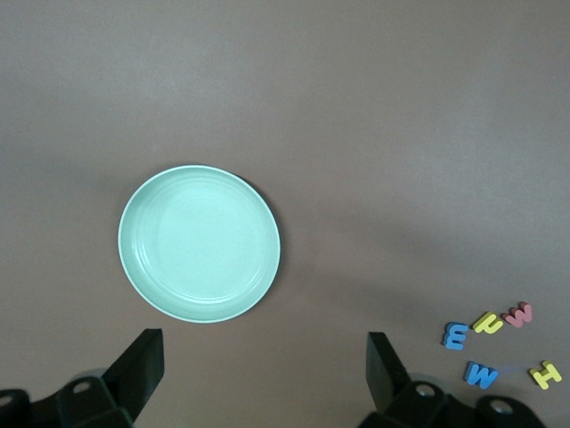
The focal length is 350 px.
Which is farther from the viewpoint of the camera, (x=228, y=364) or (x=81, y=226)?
(x=228, y=364)

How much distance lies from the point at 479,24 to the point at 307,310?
15.82 inches

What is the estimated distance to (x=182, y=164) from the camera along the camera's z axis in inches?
16.80

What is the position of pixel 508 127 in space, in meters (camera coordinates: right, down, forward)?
(0.267, -0.108, 0.413)

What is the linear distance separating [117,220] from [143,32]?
0.750 feet

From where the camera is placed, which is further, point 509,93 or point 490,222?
point 490,222

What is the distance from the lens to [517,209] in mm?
434

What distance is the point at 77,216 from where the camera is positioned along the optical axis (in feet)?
1.447

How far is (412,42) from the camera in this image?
15.55 inches

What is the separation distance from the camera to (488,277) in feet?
1.485

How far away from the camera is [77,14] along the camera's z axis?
0.393 meters

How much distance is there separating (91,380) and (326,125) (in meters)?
0.364

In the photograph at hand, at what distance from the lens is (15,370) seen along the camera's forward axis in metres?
0.485

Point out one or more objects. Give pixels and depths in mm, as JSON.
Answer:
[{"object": "green plate", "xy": [199, 242], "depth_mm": 442}]

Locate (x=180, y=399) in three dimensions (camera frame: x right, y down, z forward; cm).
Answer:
(-15.5, 26.1, 49.4)

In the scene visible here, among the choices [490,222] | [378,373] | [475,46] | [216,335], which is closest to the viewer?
[378,373]

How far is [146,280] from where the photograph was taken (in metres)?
0.444

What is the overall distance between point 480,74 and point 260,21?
26.3cm
